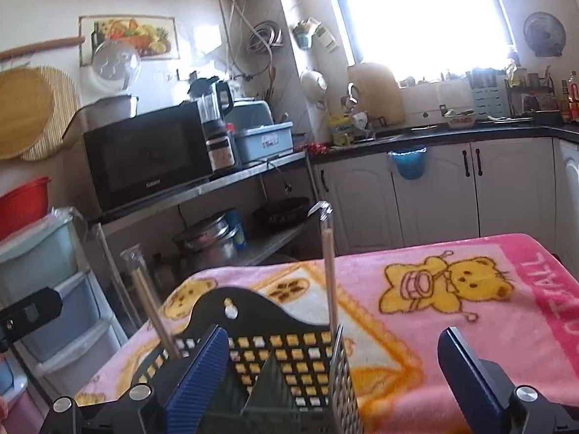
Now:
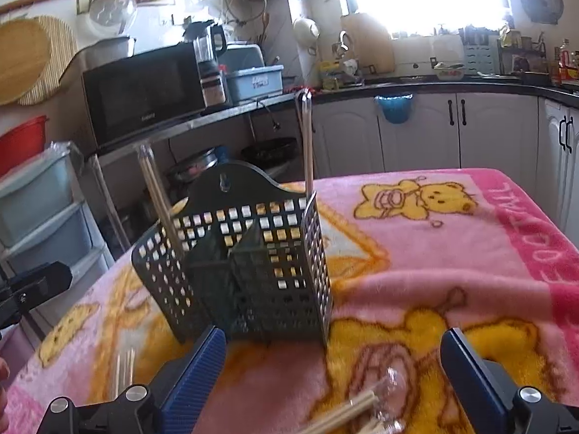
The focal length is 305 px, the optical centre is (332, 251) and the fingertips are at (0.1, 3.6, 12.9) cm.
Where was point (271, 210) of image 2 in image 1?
[289, 343]
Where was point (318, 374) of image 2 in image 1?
out of view
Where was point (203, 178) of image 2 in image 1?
[205, 300]
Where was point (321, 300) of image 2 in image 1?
out of view
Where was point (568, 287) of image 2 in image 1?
out of view
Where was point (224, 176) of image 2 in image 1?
[229, 302]
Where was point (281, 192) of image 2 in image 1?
[299, 324]
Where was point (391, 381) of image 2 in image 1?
out of view
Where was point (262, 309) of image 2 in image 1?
out of view
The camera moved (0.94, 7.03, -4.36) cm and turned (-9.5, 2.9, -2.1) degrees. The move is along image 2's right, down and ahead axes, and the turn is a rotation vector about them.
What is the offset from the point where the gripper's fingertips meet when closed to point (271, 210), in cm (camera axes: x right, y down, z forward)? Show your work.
Match in image 1: (289, 343)
Lens distortion: small
Without the rotation = (289, 343) rotated by (9.5, -2.9, 2.1) degrees = (273, 289)
Shift in y = 289 - 210 = 79 px
Pixels from centre = 289 - 251 = 38 px
Depth = (focal length * move down - pixels from centre * move ahead) / shift = (305 * 7.03 - 38 * (-4.36)) / 79 = (2144.15 - (-165.68)) / 79 = 2309.83 / 79 = 29.2 cm
Right of the camera: about -6.0 cm
Down from the camera: about -4.0 cm
From the fingertips = (right, down, depth) - fingertips = (-6.0, -4.0, 29.2) - (0.1, 3.6, 12.9) = (-6.1, -7.6, 16.3) cm
If I closed now, would that point be between the fingertips? no
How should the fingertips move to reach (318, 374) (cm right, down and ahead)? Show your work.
Match in image 1: out of view, so can't triangulate
Depth by eye: about 24.1 cm
Right of the camera: about -1.2 cm
Down from the camera: about 10.4 cm
From the fingertips = (right, down, depth) - fingertips = (-1.2, 10.4, 24.1) - (0.1, 3.6, 12.9) = (-1.3, 6.8, 11.2) cm
If I closed now, would that point be between the fingertips? no
